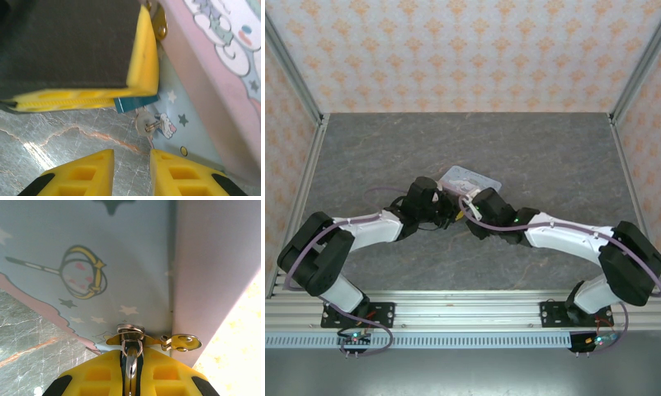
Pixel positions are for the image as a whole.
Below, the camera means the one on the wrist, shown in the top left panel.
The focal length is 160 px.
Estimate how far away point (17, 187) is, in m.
0.159
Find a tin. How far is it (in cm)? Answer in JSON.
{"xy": [212, 94], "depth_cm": 6.1}
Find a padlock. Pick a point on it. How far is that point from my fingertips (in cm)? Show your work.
Where the fingertips would meet: pixel (132, 156), depth ≈ 9.3 cm
Padlock: pixel (143, 123), depth ≈ 10.5 cm
Ahead = object depth - fingertip depth = 10.5 - 9.3 = 1.2 cm
Right of the fingertips ≈ 0.7 cm
Down from the fingertips ≈ -1.8 cm
Straight-line distance = sqrt(ahead^2 + right^2 + down^2) = sqrt(1.2^2 + 0.7^2 + (-1.8)^2) = 2.3 cm
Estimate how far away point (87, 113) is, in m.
0.176
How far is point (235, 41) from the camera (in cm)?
6.4
